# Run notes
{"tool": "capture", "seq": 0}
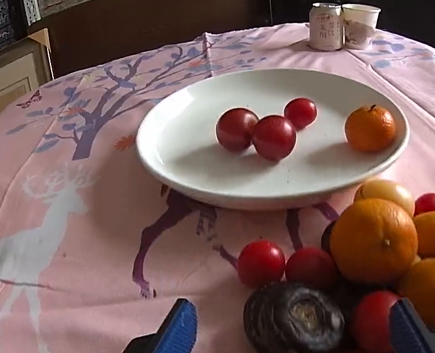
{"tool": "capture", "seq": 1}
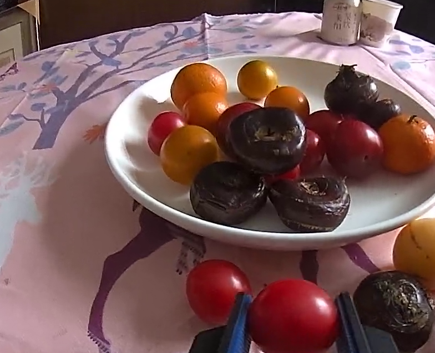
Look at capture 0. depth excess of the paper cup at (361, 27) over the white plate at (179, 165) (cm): 24.9
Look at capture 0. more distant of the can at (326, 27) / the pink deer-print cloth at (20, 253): can
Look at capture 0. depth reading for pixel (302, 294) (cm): 14.8
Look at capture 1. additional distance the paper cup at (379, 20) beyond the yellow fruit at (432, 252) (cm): 35.4
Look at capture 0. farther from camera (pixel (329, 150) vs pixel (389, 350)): pixel (329, 150)
